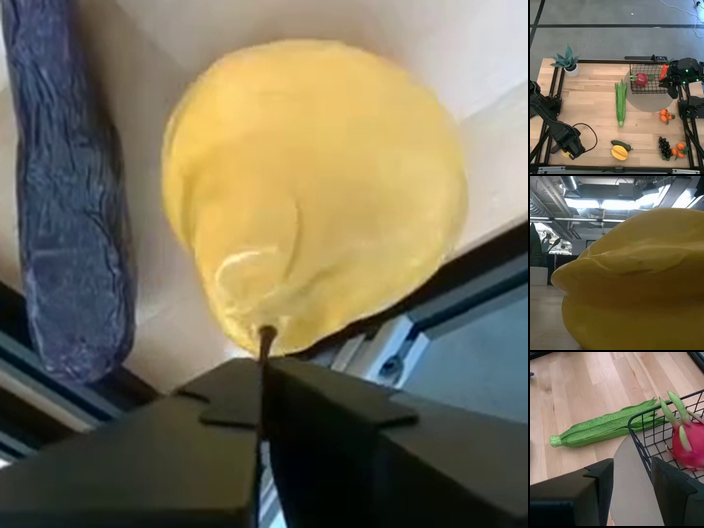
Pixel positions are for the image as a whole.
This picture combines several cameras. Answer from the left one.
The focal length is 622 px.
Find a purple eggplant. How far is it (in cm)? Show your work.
Position in the image: (60, 144)
Endpoints: (17, 161), (120, 149)
Size in the image = √((120 - 17)² + (161 - 149)²) = 104 px
Physical size ≈ 2.9 cm
Distance = focal length × physical size / size in the image = 622 × 2.9 / 104 = 17.3 cm
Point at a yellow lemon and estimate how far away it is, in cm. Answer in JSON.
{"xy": [318, 182], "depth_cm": 12.8}
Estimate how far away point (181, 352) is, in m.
0.276
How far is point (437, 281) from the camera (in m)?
0.231
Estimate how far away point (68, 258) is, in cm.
18.8
